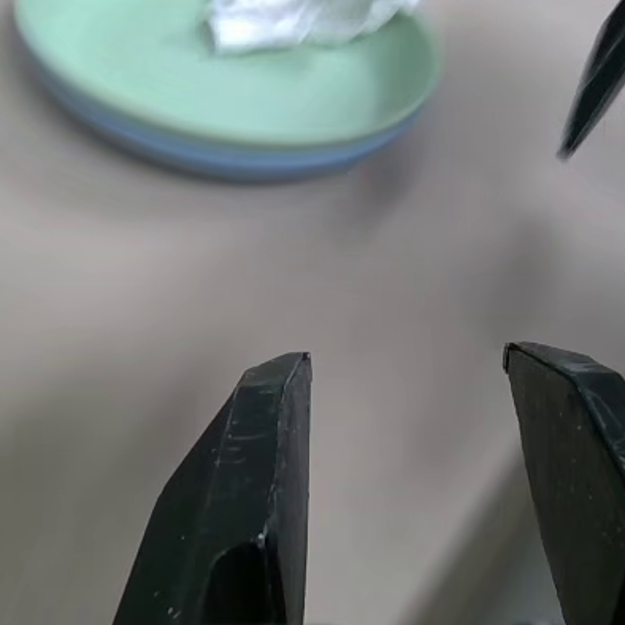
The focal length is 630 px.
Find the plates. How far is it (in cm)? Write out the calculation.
Position in the image: (221, 102)
Edges: (14, 17), (431, 92)
Size in pixels = √((431 − 14)² + (92 − 17)²) = 424 px
Real size ≈ 18.5 cm
Distance from the camera = focal length × real size / size in pixels = 630 × 18.5 / 424 = 27.5 cm
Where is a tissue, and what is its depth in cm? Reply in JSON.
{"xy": [306, 5], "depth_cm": 34.7}
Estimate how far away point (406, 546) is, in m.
0.208
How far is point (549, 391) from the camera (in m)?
0.088
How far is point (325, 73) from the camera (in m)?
0.325
